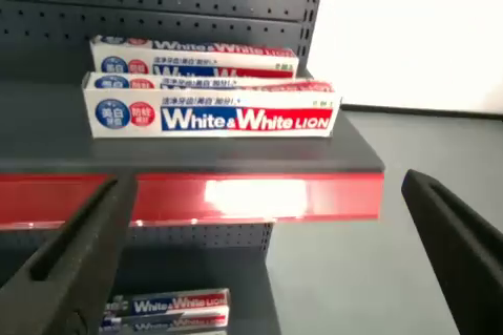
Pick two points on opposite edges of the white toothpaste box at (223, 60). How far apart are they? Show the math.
Physical size: about 21.2 cm
Edge pixels: (93, 53), (297, 64)
Apparent size = sqrt((297 - 93)^2 + (64 - 53)^2) = 204 px
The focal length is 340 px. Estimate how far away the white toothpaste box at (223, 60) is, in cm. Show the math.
Distance from the camera = focal length * physical size / apparent size = 340 * 21.2 / 204 = 35.3 cm
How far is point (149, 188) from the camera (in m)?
0.263
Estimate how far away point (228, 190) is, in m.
0.274
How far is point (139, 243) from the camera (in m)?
0.708
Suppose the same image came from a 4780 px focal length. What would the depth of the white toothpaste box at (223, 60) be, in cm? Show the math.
Distance from the camera = focal length * physical size / apparent size = 4780 * 21.2 / 204 = 496.7 cm
